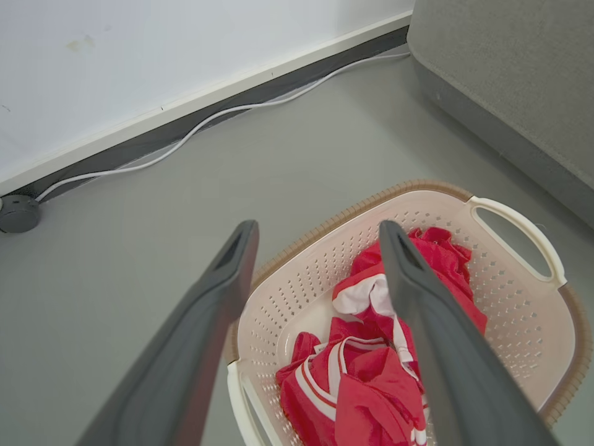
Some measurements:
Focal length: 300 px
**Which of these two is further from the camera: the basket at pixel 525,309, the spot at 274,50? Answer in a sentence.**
The spot at 274,50 is more distant.

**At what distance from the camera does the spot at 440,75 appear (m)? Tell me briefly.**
Approximately 0.41 m.

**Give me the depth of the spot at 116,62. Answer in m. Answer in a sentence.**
I'd estimate 0.37 m.

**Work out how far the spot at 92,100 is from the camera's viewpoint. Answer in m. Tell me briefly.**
0.39 m from the camera.

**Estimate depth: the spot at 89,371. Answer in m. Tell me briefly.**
Roughly 0.33 m from the viewpoint.

